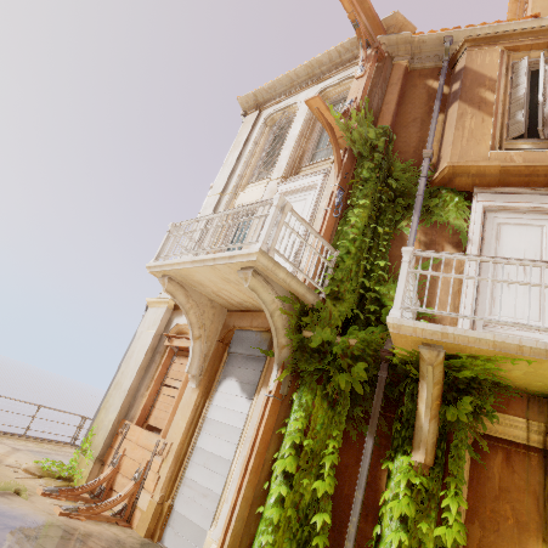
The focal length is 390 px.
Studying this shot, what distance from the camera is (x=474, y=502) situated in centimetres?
541

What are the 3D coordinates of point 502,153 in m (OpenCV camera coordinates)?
(4.36, -2.31, 7.26)

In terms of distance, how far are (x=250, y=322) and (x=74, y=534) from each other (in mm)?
4570

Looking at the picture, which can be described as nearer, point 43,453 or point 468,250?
point 468,250

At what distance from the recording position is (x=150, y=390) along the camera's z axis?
31.6ft

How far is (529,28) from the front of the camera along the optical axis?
8.36m

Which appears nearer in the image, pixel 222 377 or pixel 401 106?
pixel 222 377

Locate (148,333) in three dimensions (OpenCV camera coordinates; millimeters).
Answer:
(-3357, 1574, 10575)

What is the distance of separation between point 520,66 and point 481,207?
3887 mm

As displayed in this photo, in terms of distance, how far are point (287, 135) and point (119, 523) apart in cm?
1035

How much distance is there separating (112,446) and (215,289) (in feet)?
15.5

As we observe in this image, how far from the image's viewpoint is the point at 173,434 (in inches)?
326

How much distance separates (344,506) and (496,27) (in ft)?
35.1

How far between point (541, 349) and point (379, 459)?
9.86 feet

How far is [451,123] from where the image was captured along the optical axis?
27.0 feet

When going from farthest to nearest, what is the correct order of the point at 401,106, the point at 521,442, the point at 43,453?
the point at 43,453 > the point at 401,106 > the point at 521,442

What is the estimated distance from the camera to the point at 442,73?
9.24 meters

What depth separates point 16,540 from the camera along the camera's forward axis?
218 inches

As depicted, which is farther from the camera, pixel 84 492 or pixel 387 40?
pixel 387 40

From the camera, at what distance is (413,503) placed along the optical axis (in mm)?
5246

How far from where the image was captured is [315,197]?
30.0ft

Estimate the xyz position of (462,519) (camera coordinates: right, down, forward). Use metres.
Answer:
(2.51, 3.26, 5.25)

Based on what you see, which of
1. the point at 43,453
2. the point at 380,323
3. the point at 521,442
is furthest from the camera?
the point at 43,453
